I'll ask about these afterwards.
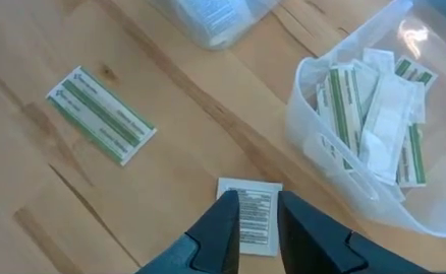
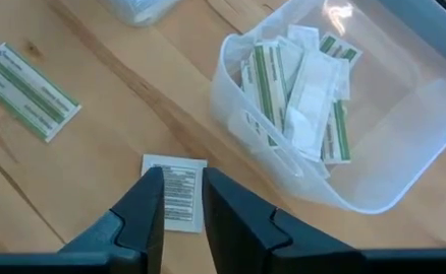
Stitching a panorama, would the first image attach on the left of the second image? Yes
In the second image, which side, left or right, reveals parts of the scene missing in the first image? Right
